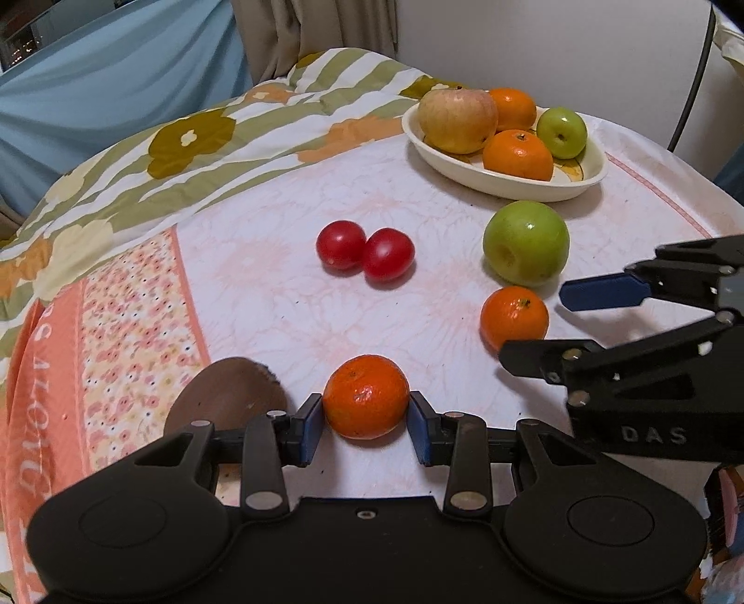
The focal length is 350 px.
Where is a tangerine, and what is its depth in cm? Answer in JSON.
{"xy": [366, 403], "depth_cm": 13.2}
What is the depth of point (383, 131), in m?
0.664
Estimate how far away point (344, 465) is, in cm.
15.1
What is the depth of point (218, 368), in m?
0.148
